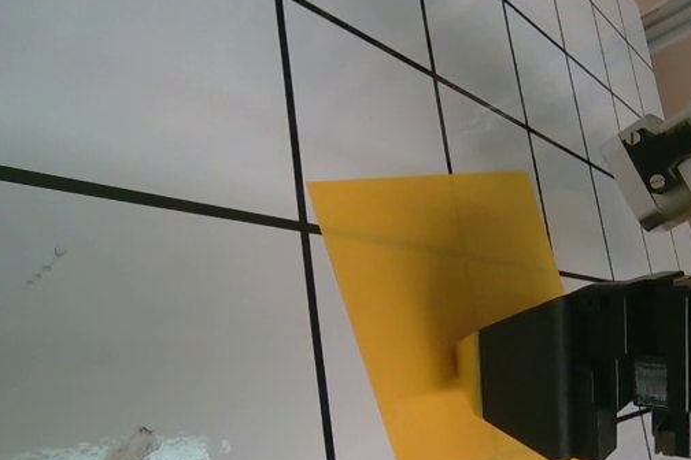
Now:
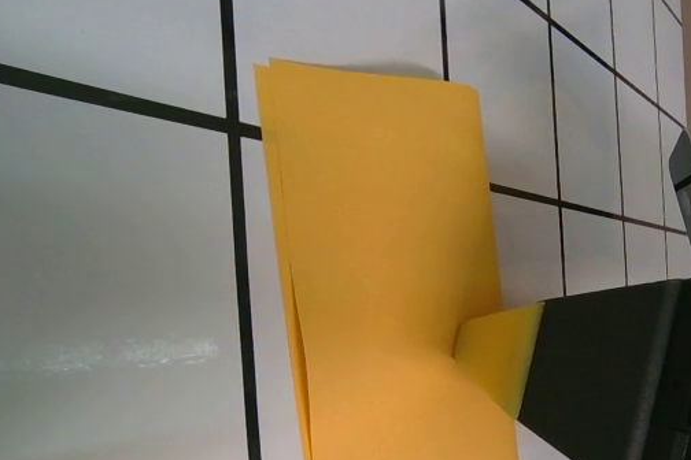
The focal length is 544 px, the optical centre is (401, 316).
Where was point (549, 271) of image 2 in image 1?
hidden
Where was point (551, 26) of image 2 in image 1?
[591, 167]
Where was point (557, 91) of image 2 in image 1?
[600, 208]
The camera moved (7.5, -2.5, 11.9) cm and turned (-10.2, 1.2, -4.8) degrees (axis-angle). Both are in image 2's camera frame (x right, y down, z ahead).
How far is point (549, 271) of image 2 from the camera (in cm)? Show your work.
Match in image 1: hidden, so can't triangulate
Depth by eye ≈ 28.1 cm
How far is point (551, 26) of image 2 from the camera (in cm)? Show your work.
Match in image 1: (591, 167)
Lens distortion: small
Without the rotation = (591, 167) rotated by (10.2, -1.2, 4.8) degrees = (607, 76)
Parallax in x = 607 − 551 = 56 px
Pixels from centre = 607 − 401 = 206 px
Depth = (focal length × move right − pixels from centre × move ahead) / parallax = (544 × 7.5 − 206 × 11.9) / 56 = (4080 − 2451.4) / 56 = 1628.6 / 56 = 29.1 cm
